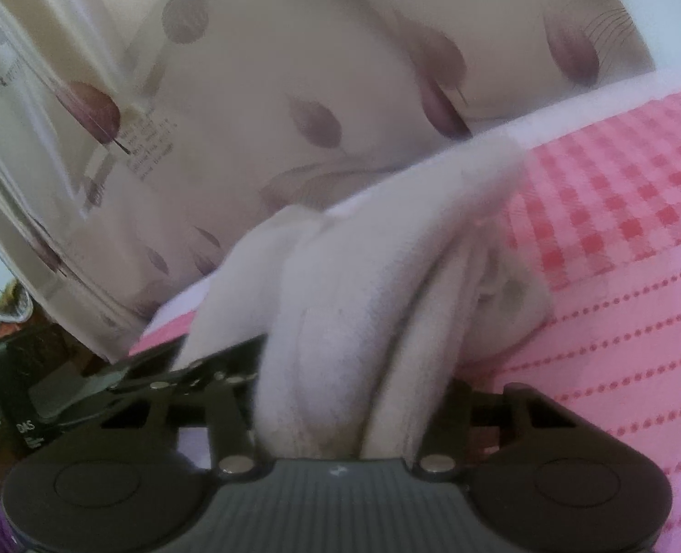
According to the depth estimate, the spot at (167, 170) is 449 mm from the camera.
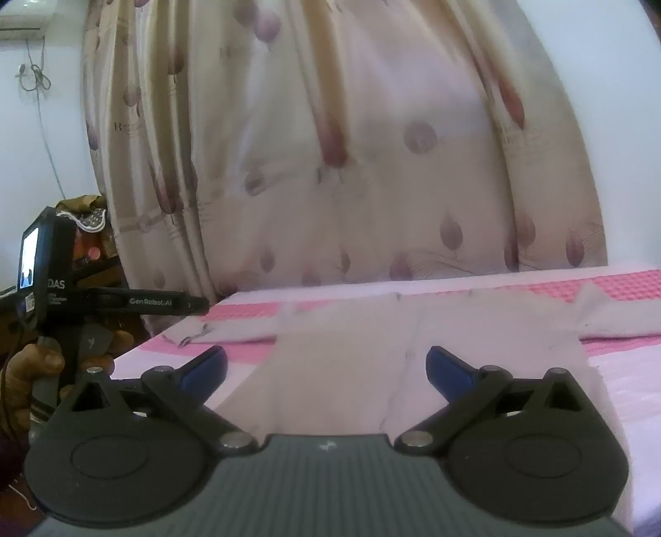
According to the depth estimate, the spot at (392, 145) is 661 mm from the camera.
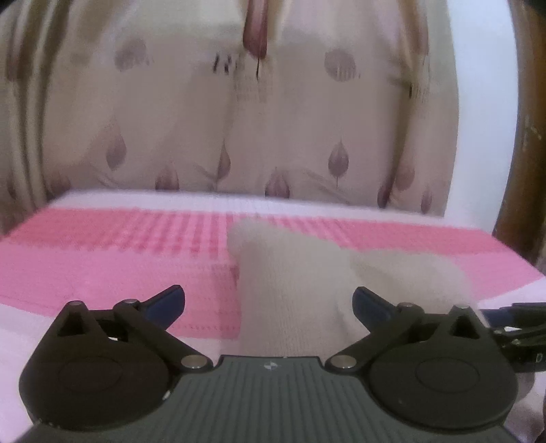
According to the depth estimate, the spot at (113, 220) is 371 mm from the camera.
